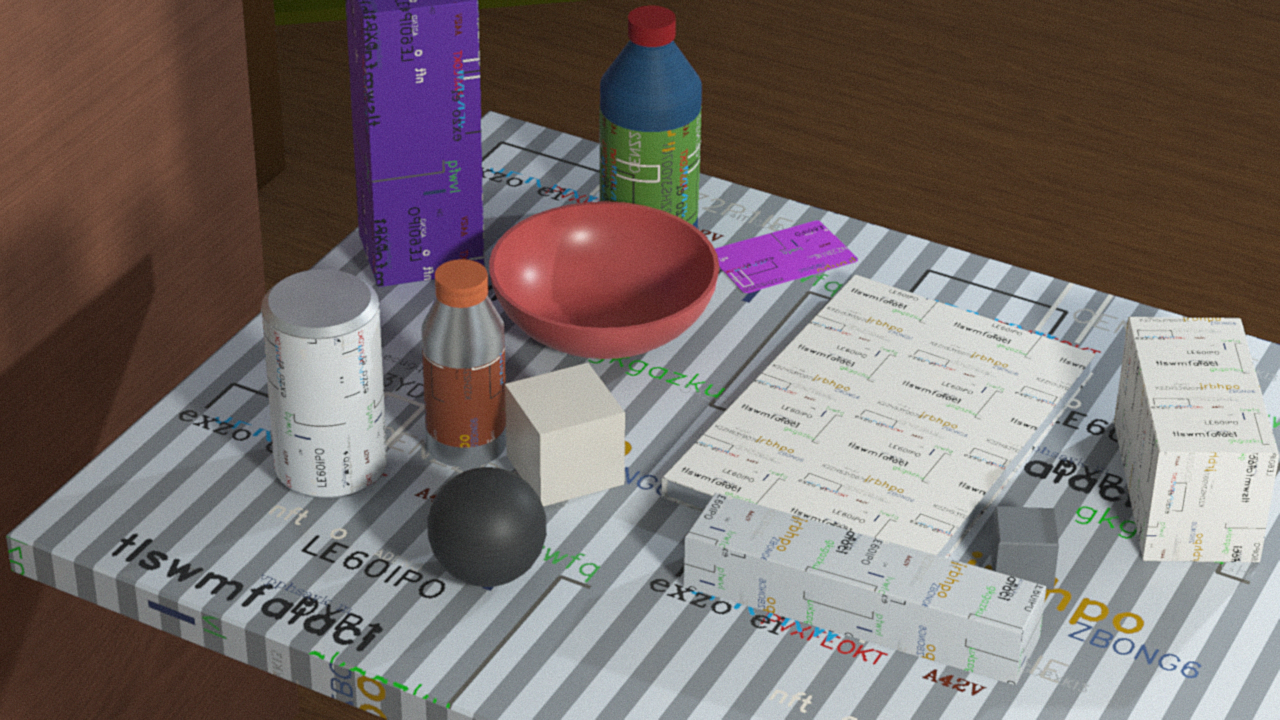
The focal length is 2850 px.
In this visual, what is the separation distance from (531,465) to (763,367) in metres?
0.190

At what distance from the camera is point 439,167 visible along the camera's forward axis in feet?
5.891

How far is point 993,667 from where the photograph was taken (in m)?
1.537

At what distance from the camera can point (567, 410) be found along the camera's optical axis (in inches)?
64.76

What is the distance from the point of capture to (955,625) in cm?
153.1

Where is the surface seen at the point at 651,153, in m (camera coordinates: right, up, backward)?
(0.007, 0.132, -1.821)

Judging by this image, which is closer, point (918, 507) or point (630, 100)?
point (918, 507)

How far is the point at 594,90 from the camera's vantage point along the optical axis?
11.080 feet

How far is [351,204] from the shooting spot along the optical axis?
317.1cm

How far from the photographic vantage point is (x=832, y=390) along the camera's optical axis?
1.726 meters

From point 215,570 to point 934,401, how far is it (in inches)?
17.35

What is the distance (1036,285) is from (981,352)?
108mm

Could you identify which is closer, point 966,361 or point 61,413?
point 966,361

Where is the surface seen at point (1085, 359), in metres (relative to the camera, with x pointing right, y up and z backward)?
(0.274, 0.000, -1.755)

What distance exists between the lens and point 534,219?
1.820 m

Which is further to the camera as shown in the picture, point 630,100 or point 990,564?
point 630,100

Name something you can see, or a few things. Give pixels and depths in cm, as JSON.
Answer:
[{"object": "box", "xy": [1194, 440], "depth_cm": 158.6}]

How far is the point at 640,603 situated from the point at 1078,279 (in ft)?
5.142
